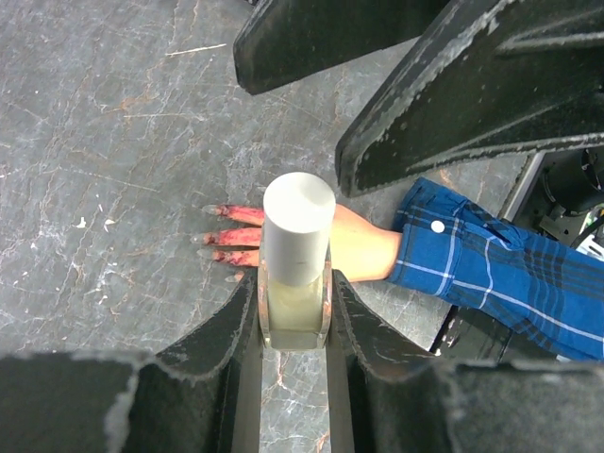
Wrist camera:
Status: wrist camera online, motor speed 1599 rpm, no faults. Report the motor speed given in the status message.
The motor speed is 1599 rpm.

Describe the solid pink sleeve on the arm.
The sleeve isn't solid pink; it is blue with a plaid pattern.

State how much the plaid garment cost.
Can't tell from the photo.

From where this photo was taken, how far away is the white cap at <297, 226>? (in metres)
0.084 m

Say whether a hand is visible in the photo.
Yes, it is.

How far into the scene is the nails at <210, 239>, counting from the camera? (in metres)
0.393 m

how far between the nails at <210, 239> and the white cap at <297, 226>
(in metres)
0.321 m

